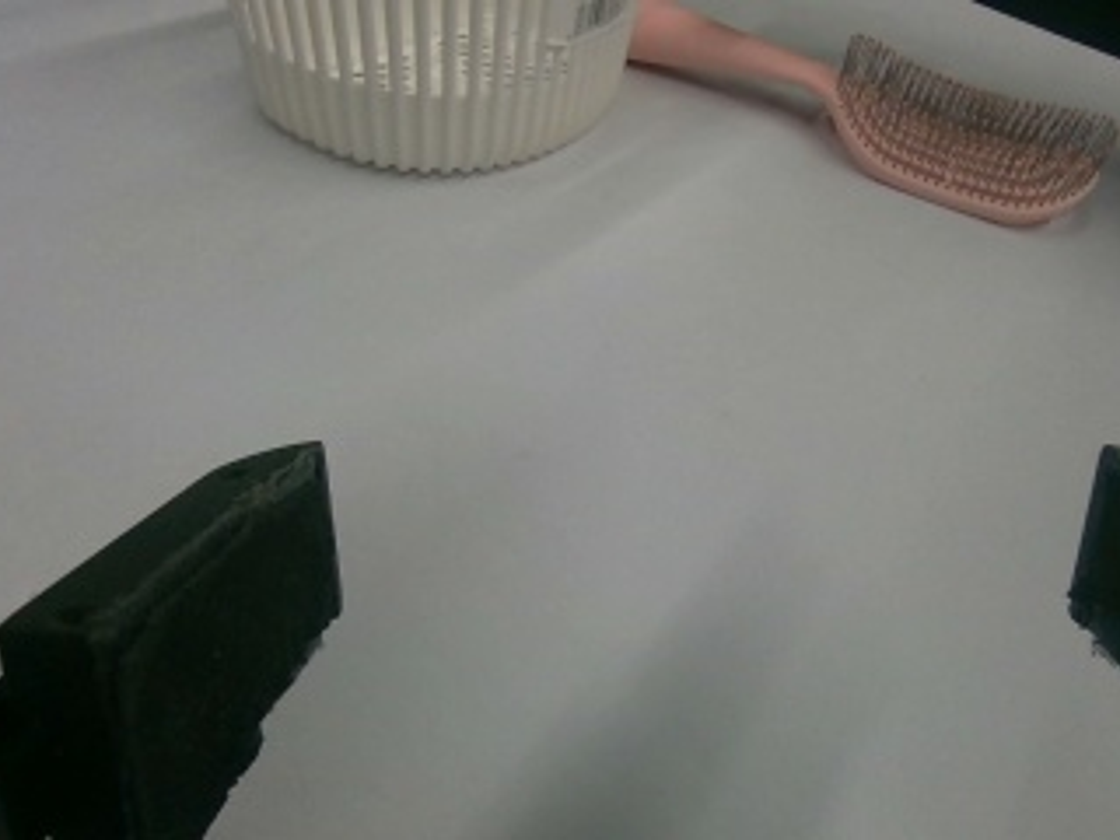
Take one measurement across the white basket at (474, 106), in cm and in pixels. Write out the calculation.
Physical size ≈ 12.5 cm
Opposite edges: (253, 85), (614, 85)
Size in the image = 614 - 253 = 361 px
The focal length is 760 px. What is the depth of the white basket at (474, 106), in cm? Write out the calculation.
Distance from the camera = focal length × physical size / size in the image = 760 × 12.5 / 361 = 26.3 cm
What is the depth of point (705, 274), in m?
0.26
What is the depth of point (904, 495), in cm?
21.2
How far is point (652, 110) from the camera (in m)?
0.33
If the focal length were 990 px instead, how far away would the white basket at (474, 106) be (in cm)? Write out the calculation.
Distance from the camera = focal length × physical size / size in the image = 990 × 12.5 / 361 = 34.3 cm
